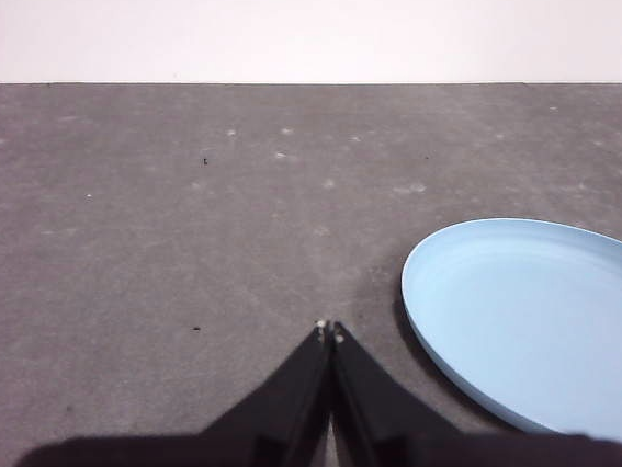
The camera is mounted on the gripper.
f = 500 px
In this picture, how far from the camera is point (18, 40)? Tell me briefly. The distance between the lens and point (18, 40) is 681 mm.
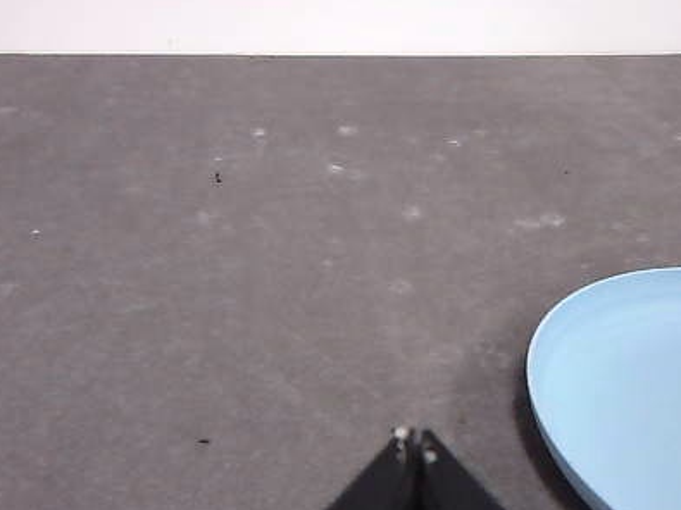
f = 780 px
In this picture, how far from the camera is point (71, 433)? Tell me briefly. The distance between the lens and point (71, 433) is 308 mm.
